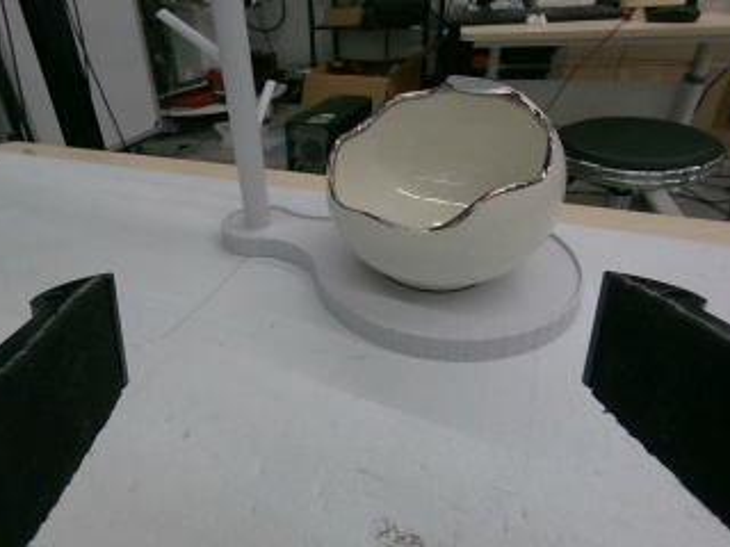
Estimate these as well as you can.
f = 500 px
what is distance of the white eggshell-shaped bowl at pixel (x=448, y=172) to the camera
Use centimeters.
about 32.2 cm

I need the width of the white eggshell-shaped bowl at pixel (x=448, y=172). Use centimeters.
about 12.1 cm

